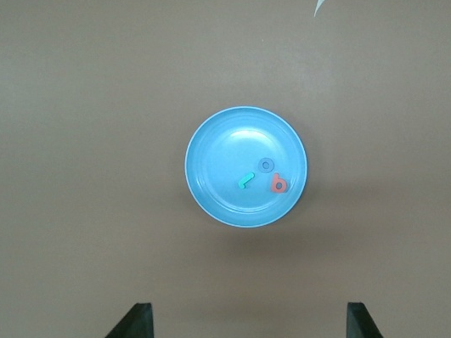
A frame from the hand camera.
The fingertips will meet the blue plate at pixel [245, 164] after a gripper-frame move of 34 millimeters left, 63 millimeters up and 391 millimeters forward.
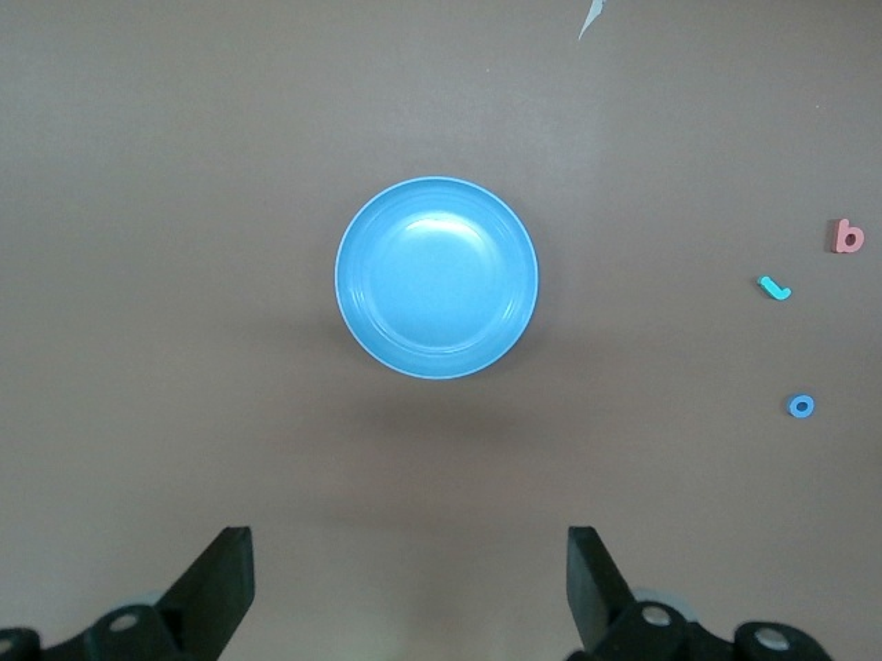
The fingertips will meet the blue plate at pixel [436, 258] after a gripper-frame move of 1 millimeter right, 107 millimeters up and 379 millimeters forward.
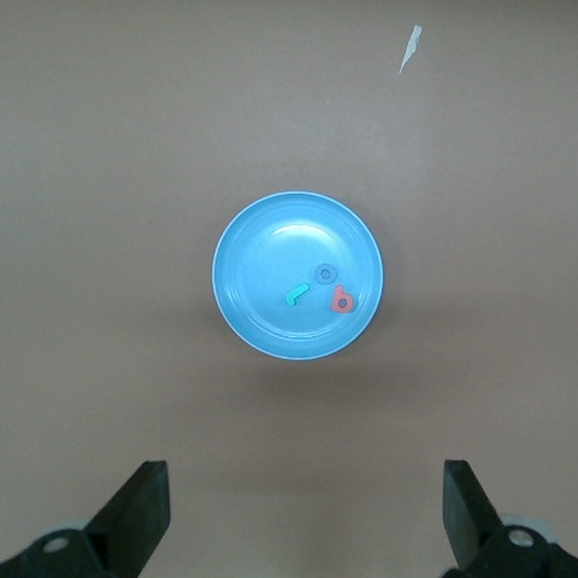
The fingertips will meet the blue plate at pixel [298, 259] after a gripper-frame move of 37 millimeters left, 69 millimeters up and 400 millimeters forward.
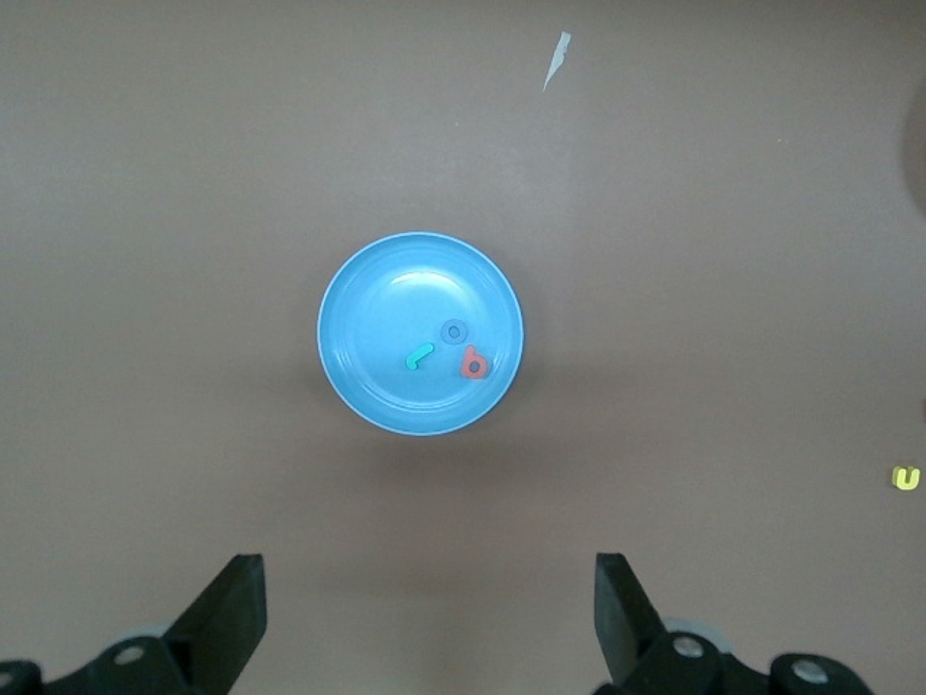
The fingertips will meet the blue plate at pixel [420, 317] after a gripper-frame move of 37 millimeters left, 63 millimeters up and 397 millimeters forward.
